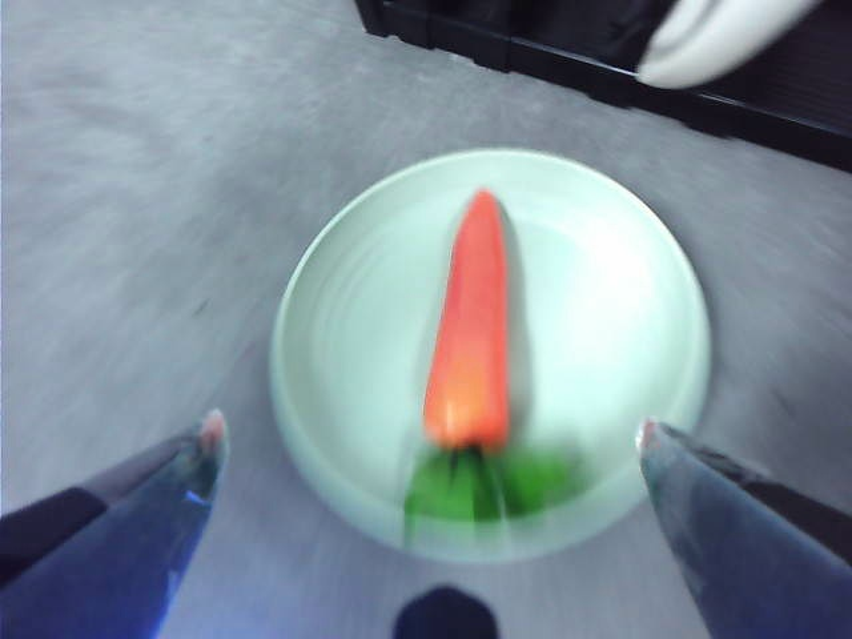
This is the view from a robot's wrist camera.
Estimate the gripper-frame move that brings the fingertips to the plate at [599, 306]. 80 mm to the right, then 28 mm down, then 158 mm forward
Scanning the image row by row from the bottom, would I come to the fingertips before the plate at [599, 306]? yes
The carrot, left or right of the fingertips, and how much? 17 mm to the right
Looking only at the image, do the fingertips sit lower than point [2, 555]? no
